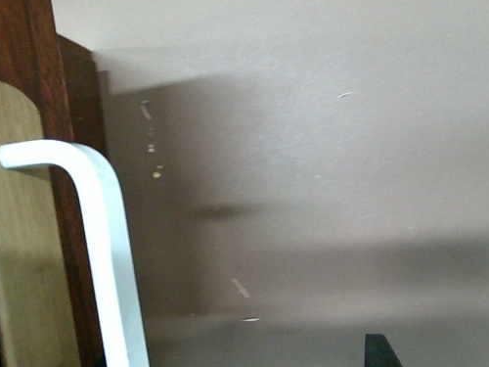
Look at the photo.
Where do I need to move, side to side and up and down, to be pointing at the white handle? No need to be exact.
Before approaching the white handle, the arm must first move 5 centimeters left and 7 centimeters up.
